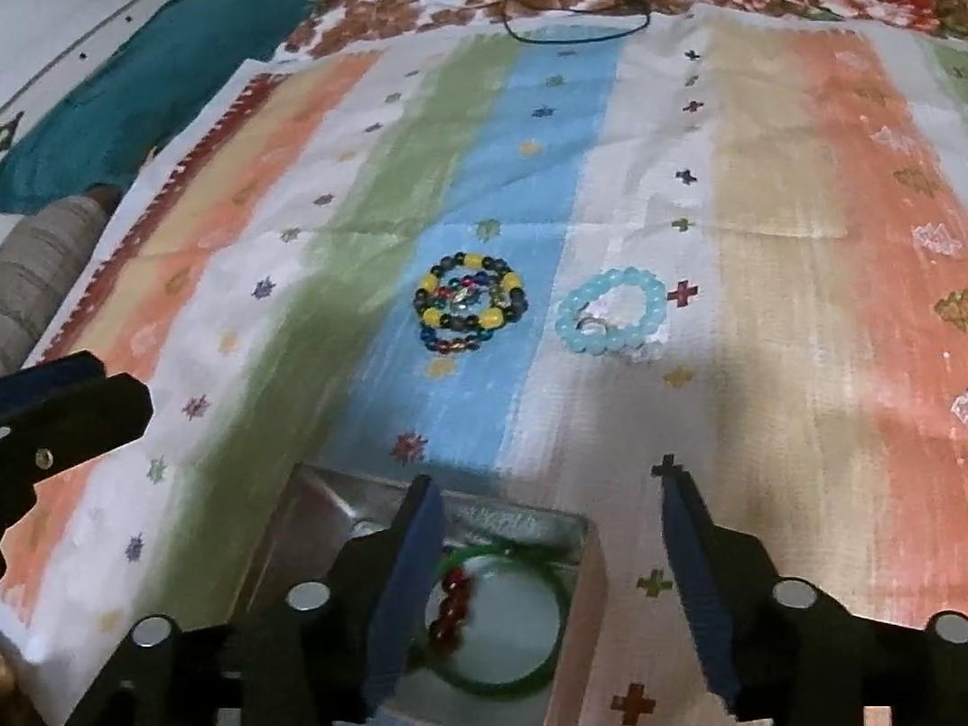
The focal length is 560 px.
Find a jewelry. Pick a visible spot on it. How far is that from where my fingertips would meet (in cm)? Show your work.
Where the fingertips would meet: at (565, 510), depth ≈ 12.9 cm
Jewelry: at (590, 335), depth ≈ 32.9 cm
Ahead = object depth − fingertip depth = 32.9 − 12.9 = 20.0 cm
Right of the fingertips ≈ 1.6 cm
Down from the fingertips ≈ -4.9 cm
Total distance = √(ahead² + right² + down²) = √(20.0² + 1.6² + (-4.9)²) = 20.7 cm
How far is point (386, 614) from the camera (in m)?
0.08
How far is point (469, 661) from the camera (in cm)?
22.4
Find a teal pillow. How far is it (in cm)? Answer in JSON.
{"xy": [183, 54], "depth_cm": 66.1}
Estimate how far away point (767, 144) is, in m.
0.41
